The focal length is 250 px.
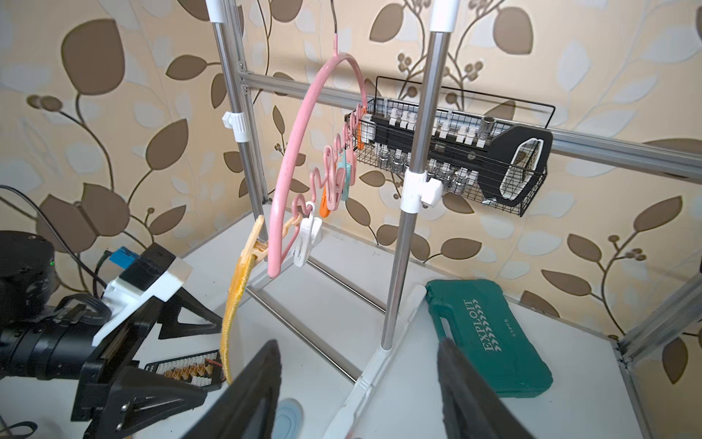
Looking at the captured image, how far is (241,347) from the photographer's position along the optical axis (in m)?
0.539

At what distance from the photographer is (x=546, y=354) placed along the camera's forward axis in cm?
55.4

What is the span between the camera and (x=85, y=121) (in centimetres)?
52.3

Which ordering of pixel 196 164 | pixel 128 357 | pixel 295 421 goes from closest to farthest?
pixel 128 357
pixel 295 421
pixel 196 164

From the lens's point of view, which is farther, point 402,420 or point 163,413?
point 402,420

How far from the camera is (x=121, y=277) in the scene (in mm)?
229

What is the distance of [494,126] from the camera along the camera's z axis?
0.396 m

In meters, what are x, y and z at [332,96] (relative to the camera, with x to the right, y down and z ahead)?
(-0.063, -0.295, 0.655)

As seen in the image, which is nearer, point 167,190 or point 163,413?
point 163,413

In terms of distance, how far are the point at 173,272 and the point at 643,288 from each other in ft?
2.780

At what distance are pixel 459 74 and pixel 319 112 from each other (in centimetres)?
38.4

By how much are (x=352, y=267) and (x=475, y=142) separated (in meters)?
0.468

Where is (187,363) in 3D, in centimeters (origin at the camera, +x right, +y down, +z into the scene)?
(-34.2, 28.0, 49.4)

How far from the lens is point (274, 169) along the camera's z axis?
919mm

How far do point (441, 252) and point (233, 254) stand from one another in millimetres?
630

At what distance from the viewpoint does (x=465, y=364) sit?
82mm

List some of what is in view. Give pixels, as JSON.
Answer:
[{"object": "orange clip", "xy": [324, 205]}, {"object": "teal clip", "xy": [344, 178]}, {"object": "white clip", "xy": [306, 240]}]

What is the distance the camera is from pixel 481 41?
477 millimetres
